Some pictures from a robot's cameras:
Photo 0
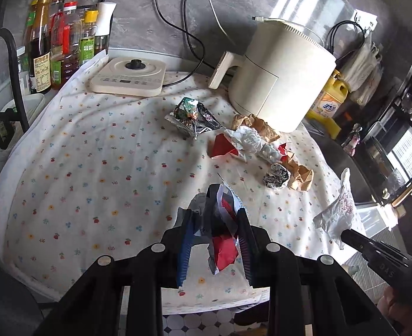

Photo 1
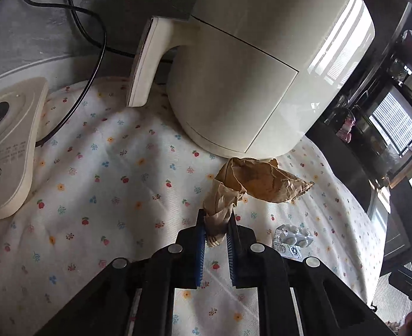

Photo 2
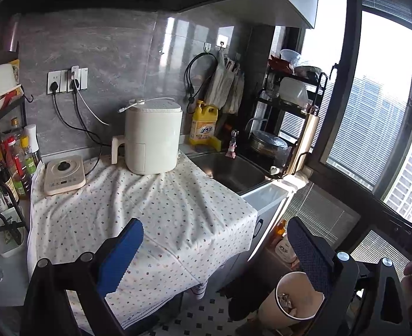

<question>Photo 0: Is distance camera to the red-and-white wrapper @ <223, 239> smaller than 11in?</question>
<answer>yep</answer>
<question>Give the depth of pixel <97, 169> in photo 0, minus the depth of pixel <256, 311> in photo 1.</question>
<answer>3.8in</answer>
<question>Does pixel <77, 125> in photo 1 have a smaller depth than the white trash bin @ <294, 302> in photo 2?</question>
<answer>yep</answer>
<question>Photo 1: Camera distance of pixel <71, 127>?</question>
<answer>about 6.7in</answer>
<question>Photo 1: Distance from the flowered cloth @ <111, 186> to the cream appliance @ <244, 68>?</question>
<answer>about 6.2in</answer>
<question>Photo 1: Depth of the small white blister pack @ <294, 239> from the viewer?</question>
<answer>about 6.0in</answer>
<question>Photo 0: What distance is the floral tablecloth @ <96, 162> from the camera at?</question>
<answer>about 8.9in</answer>
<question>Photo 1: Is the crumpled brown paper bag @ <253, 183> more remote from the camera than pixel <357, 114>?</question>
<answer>nope</answer>
